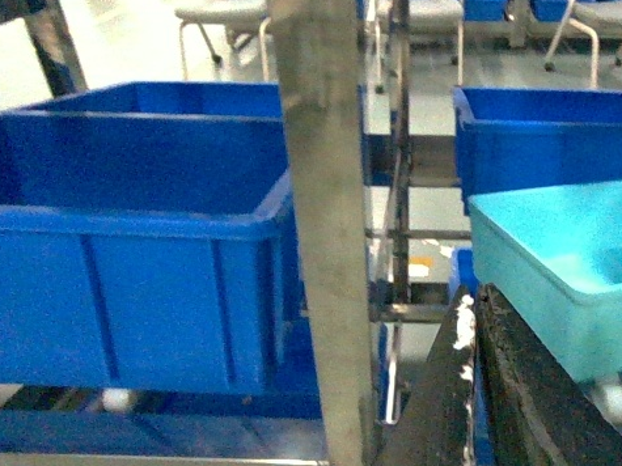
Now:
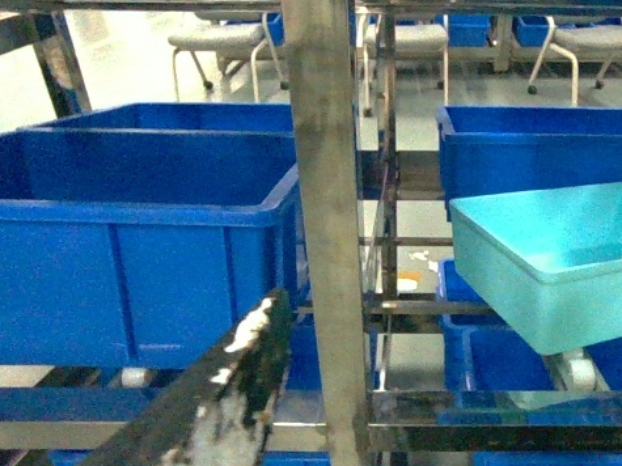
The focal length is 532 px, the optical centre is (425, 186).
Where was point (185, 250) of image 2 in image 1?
[169, 265]
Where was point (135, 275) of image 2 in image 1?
[114, 291]
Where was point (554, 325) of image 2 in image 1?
[588, 349]
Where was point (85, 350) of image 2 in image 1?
[62, 370]
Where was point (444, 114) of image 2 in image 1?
[462, 98]
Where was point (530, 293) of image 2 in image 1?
[560, 309]
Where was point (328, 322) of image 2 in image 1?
[330, 359]
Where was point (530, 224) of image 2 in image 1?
[557, 223]
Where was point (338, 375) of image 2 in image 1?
[343, 414]
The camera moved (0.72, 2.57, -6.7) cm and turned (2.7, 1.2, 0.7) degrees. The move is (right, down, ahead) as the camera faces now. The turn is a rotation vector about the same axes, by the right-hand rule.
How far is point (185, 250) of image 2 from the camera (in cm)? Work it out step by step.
In image 1: (169, 265)
Lens distortion: small
Without the rotation = (169, 265) rotated by (-2.7, -1.2, -0.7) degrees = (154, 295)
Disparity in y = 295 - 250 = 45 px
Pixels from centre = 295 - 186 = 109 px
Depth = (focal length * move down - pixels from centre * move ahead) / disparity = (532 * 2.57 - 109 * (-6.7)) / 45 = (1367.24 - (-730.3)) / 45 = 2097.54 / 45 = 46.6 cm
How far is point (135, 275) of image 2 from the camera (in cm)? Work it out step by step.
In image 1: (114, 291)
Lens distortion: small
Without the rotation = (114, 291) rotated by (-2.7, -1.2, -0.7) degrees = (97, 323)
Disparity in y = 323 - 275 = 48 px
Pixels from centre = 323 - 186 = 137 px
Depth = (focal length * move down - pixels from centre * move ahead) / disparity = (532 * 2.57 - 137 * (-6.7)) / 48 = (1367.24 - (-917.9)) / 48 = 2285.14 / 48 = 47.6 cm
